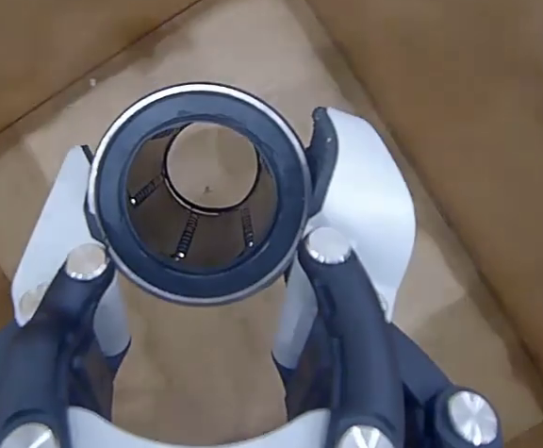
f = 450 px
The range from the camera to the metal sleeve at (108, 196) is 94 millimetres.
The nearer to the camera, of the surface at (129, 120) and the surface at (441, 269), is the surface at (129, 120).
In camera coordinates, the surface at (20, 6) has a depth of 127 millimetres.
Along the camera's viewing axis, the surface at (323, 202) is 90 millimetres out.
Seen from the camera, the surface at (198, 372) lies at a depth of 252 millimetres.
